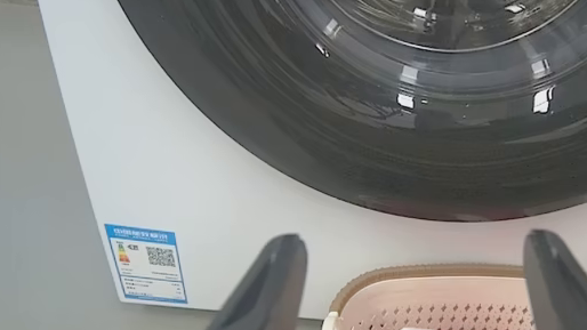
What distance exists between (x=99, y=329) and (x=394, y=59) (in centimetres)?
40.5

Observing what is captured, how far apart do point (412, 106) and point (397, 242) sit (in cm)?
14.7

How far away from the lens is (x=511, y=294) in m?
0.53

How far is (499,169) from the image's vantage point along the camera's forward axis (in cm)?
45.0

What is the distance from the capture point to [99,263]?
2.218ft

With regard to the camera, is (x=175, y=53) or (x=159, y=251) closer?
(x=175, y=53)

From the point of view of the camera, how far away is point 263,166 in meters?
0.51

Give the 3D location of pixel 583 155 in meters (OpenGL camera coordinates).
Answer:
(0.237, 0.009, -0.422)

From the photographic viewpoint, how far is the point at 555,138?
0.43 meters

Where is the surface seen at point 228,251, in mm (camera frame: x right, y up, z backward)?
(-61, -88, -576)

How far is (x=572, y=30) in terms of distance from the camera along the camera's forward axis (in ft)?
1.41

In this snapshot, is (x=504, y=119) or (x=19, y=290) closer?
(x=504, y=119)

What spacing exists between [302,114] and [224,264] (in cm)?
20.1

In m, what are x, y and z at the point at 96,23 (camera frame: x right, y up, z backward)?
(-0.143, 0.105, -0.457)

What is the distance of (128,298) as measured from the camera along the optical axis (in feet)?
2.07

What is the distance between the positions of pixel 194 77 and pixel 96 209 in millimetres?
196

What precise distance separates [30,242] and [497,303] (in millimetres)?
527

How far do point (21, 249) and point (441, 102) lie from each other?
0.50 m

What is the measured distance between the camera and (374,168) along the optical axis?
0.48m

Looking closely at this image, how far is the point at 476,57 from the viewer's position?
0.46 metres
